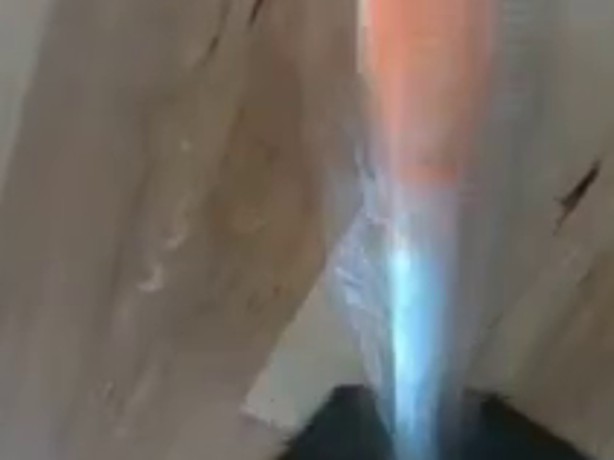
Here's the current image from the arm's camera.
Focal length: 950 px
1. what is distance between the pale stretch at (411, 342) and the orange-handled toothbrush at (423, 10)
3 centimetres
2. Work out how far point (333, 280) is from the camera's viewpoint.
9 centimetres
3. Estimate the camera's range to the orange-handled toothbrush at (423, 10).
8 centimetres
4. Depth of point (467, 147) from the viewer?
8 centimetres
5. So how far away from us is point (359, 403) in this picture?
9 centimetres
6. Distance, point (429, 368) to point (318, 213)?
2 centimetres
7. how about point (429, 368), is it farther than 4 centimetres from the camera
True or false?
true
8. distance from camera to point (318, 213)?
9 centimetres
